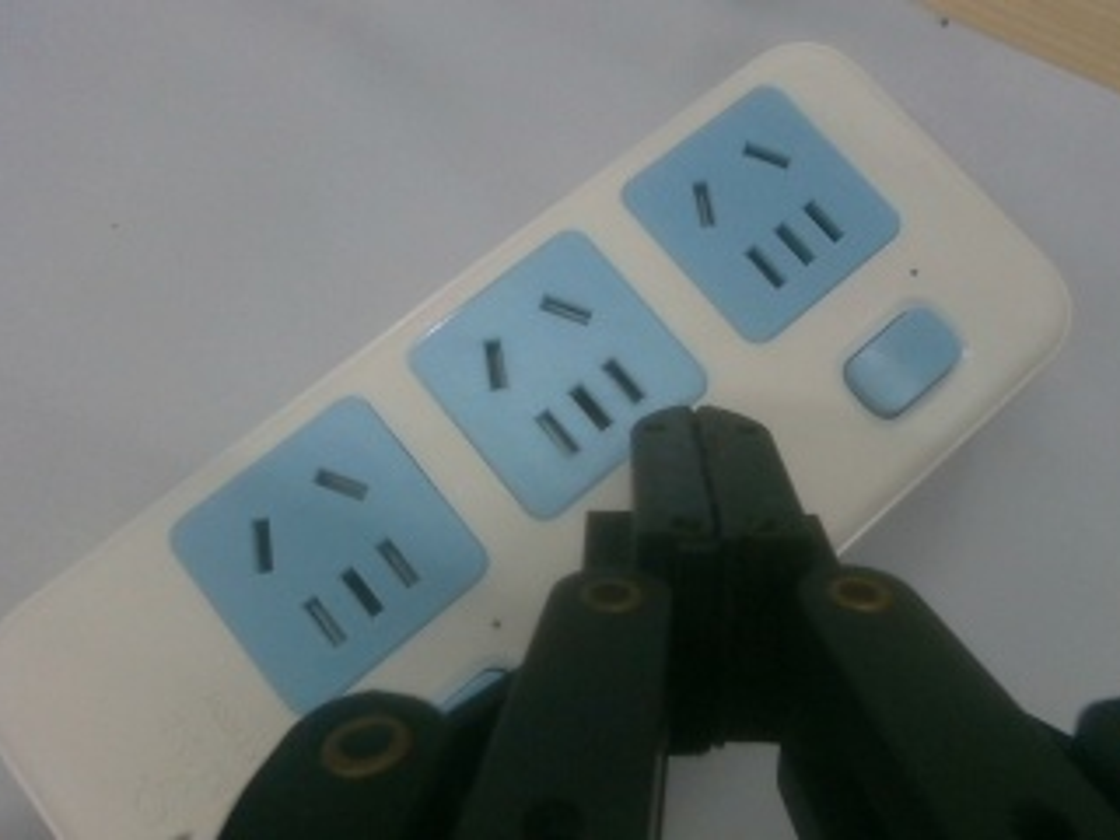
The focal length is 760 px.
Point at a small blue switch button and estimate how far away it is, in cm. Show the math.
Position in the image: (908, 358)
Endpoints: (863, 401), (942, 322)
Size in pixels = sqrt((942 - 863)^2 + (401 - 322)^2) = 112 px
True size: about 1.8 cm
Depth = focal length * true size / size in pixels = 760 * 1.8 / 112 = 12.2 cm
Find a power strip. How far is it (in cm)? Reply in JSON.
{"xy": [782, 274], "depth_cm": 12.0}
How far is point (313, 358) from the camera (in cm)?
14.4
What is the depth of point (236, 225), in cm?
14.9
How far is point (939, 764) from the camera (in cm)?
5.1
